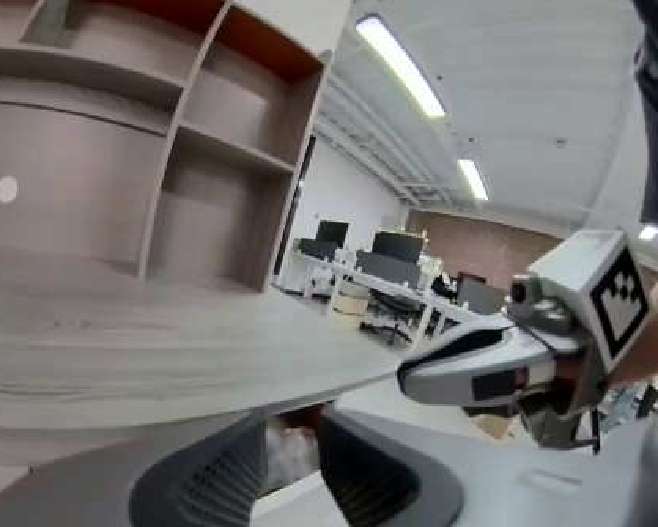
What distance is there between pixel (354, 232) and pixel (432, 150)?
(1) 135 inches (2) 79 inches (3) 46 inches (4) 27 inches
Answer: 2
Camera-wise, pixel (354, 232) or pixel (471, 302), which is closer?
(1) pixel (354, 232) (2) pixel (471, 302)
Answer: 2
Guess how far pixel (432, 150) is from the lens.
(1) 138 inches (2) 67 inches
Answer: 1
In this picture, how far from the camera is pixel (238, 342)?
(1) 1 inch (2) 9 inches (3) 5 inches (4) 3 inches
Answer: 2
